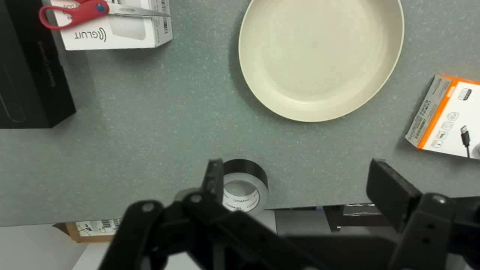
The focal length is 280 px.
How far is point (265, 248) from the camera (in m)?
0.081
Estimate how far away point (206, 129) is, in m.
0.539
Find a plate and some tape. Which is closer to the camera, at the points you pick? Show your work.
Plate: pixel (319, 56), depth ≈ 46.3 cm
Tape: pixel (247, 168), depth ≈ 53.8 cm
Depths: 46.3 < 53.8
Closer: plate
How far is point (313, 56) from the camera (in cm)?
46.4
